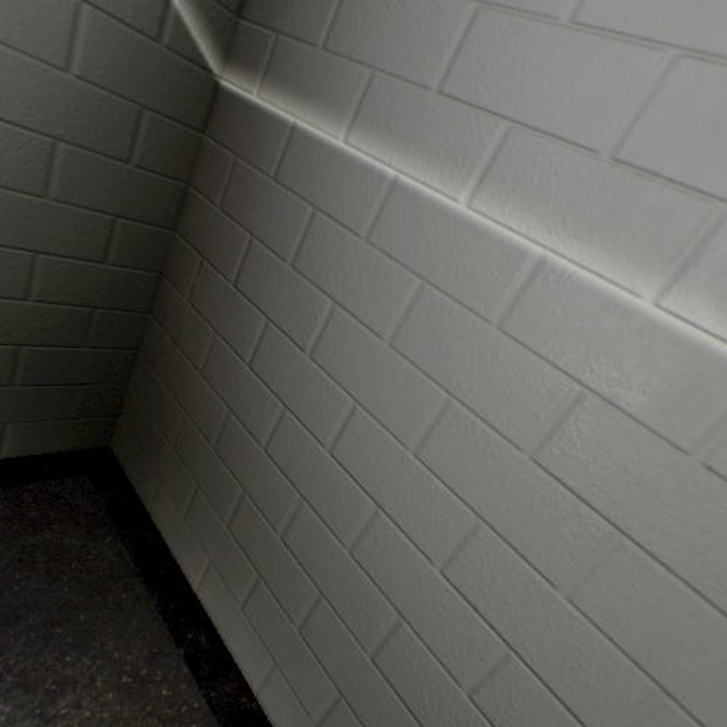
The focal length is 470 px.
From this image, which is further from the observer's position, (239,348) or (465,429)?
(239,348)

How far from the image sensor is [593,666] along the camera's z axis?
81cm

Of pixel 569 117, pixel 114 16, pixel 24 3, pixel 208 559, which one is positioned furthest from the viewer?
pixel 208 559

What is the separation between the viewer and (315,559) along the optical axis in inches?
48.8

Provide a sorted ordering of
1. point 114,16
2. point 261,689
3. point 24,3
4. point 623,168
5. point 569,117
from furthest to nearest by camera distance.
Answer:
point 261,689 → point 114,16 → point 24,3 → point 569,117 → point 623,168

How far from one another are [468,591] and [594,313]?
608mm

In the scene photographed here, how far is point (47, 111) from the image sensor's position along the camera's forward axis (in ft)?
4.14

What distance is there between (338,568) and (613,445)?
2.41 ft

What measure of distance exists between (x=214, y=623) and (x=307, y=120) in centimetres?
159

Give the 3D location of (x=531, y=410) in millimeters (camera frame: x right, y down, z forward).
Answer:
(319, 93, 898)

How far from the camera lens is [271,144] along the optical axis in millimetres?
1368

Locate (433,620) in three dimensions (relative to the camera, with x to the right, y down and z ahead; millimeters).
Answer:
(156, 579, 1012)

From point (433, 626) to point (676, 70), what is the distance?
1.12 meters

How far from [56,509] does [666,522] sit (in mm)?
1843

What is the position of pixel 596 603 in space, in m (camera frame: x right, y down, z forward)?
(0.41, 0.43, 0.82)

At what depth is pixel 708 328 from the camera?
29.1 inches

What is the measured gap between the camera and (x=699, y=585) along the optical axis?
73cm

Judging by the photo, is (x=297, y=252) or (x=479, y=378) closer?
(x=479, y=378)

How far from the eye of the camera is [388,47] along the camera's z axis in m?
1.12

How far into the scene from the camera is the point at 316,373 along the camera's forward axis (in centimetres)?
125

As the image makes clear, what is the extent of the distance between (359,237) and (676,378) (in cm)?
73

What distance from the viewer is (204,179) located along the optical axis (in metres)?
1.57

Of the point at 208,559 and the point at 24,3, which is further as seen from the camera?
the point at 208,559
